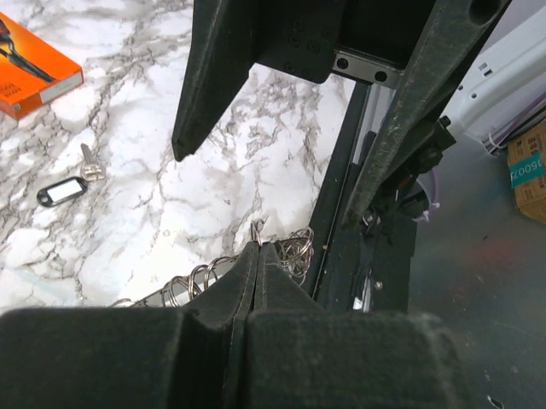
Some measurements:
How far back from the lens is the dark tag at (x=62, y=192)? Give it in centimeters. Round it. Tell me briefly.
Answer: Close to 35 cm.
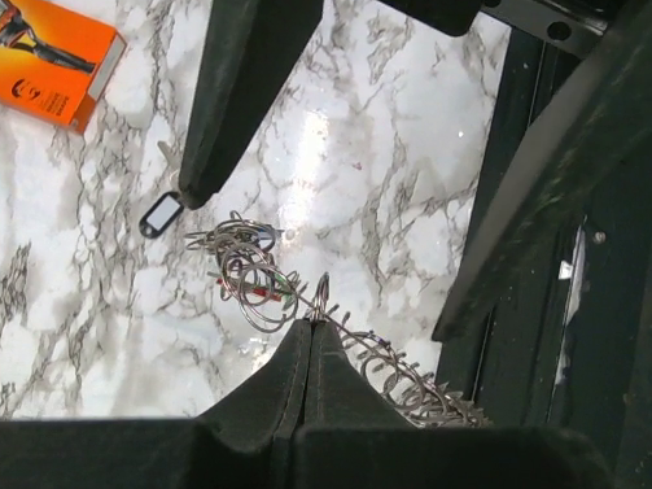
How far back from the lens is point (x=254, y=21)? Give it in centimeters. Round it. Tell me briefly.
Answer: Close to 10 cm.
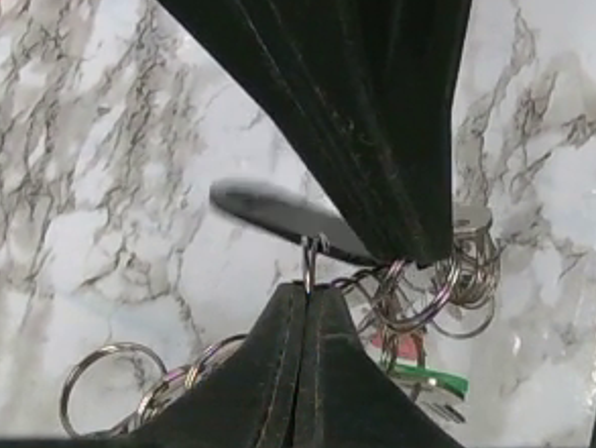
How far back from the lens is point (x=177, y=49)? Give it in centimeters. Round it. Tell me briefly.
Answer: Close to 43 cm.
